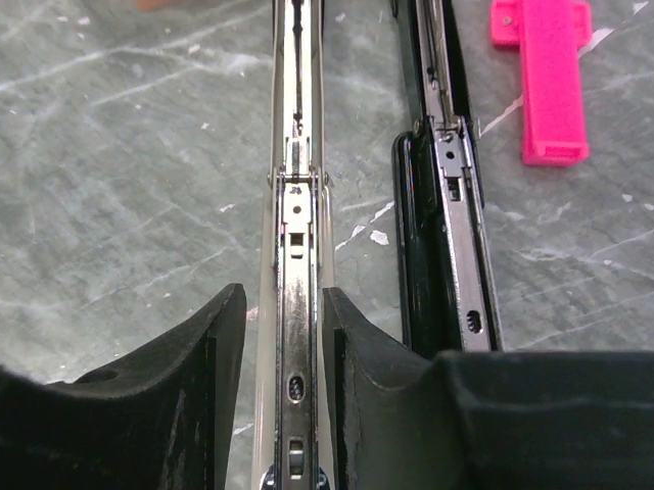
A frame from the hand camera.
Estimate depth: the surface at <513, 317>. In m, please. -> That's 0.202 m.
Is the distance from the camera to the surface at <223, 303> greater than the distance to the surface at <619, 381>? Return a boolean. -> True
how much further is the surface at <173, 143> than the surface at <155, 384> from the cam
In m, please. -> The gap is 0.154 m.
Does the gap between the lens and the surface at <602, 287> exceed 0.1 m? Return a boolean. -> True
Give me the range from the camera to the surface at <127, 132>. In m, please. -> 0.221 m from the camera.
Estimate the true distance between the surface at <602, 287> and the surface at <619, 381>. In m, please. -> Roughly 0.201 m.
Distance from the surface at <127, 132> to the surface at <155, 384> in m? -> My estimate is 0.190 m.
